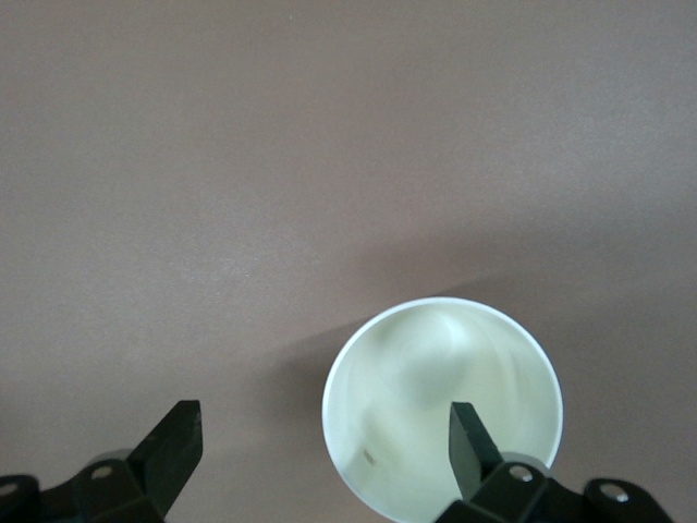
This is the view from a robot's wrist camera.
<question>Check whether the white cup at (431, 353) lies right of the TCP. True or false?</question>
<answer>True</answer>
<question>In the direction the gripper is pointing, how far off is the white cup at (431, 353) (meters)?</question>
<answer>~0.05 m</answer>
